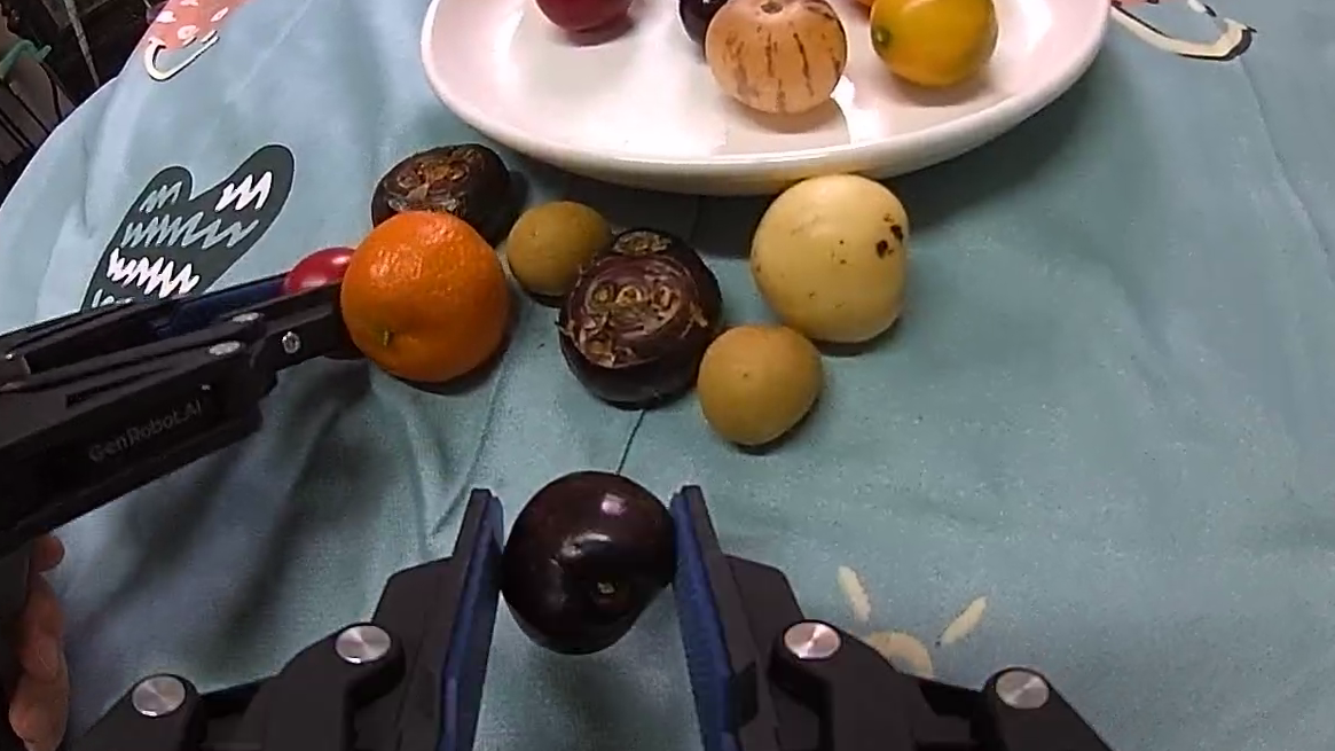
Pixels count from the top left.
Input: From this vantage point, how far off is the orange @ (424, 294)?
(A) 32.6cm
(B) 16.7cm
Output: B
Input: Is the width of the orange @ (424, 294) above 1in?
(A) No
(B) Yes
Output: B
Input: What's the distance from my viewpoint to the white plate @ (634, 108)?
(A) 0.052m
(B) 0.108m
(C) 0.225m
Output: C
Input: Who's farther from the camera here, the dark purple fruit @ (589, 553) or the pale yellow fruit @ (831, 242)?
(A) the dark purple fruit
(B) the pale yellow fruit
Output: B
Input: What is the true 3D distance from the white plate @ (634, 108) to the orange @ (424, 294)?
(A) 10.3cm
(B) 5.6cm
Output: A
